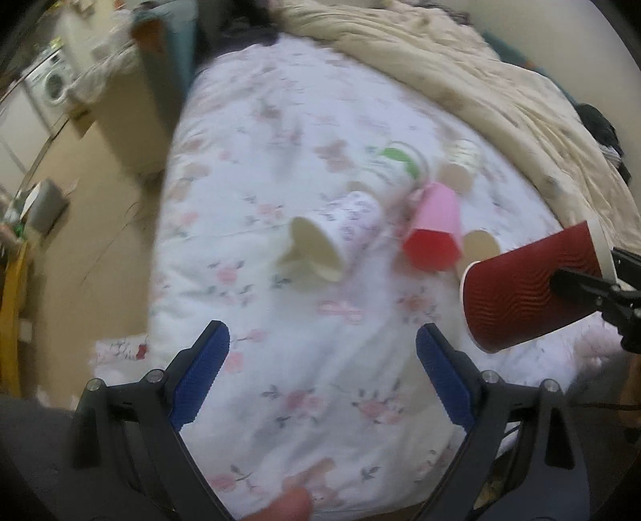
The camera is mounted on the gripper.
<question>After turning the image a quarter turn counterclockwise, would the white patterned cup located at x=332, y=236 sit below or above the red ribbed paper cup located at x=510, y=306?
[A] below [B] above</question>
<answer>[A] below</answer>
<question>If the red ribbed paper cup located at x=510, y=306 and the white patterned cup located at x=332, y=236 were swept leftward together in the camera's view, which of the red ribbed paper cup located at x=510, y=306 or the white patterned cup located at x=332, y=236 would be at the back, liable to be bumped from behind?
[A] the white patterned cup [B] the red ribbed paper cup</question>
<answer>[B] the red ribbed paper cup</answer>
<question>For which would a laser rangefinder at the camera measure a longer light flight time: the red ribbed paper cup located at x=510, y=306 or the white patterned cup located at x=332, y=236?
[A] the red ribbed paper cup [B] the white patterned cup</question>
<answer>[B] the white patterned cup</answer>
